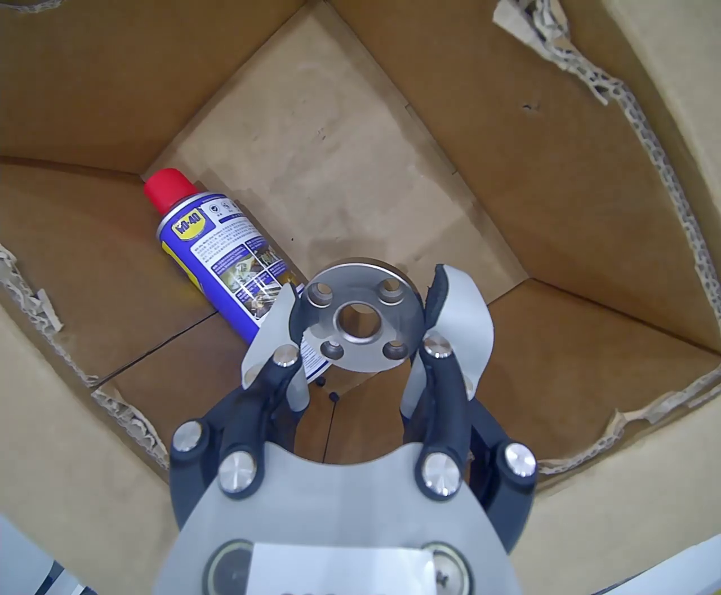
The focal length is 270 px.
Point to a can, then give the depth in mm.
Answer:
(225, 254), 187 mm

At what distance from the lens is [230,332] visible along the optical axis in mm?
217

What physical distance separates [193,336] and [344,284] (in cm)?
13.6

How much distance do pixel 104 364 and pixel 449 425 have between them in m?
0.158

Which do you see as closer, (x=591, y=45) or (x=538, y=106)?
(x=591, y=45)

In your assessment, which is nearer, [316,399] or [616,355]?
[616,355]

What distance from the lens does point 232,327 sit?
0.676ft

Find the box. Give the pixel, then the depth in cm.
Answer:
[85,68], 13.1 cm

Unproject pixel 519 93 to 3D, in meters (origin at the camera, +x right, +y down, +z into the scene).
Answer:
(0.068, -0.079, 0.101)

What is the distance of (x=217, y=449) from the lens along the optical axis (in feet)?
0.237

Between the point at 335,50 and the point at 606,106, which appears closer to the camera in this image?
the point at 606,106

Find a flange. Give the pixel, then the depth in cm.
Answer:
(380, 327), 11.0 cm

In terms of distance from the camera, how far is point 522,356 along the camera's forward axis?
0.535 ft

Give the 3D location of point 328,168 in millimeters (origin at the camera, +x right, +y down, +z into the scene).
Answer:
(-18, -101, 223)

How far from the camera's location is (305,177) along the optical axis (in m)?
0.226

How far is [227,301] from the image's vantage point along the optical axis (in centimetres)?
19.1

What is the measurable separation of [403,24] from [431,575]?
212mm

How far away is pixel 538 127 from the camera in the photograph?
10.5 cm

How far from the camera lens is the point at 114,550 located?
12.9cm
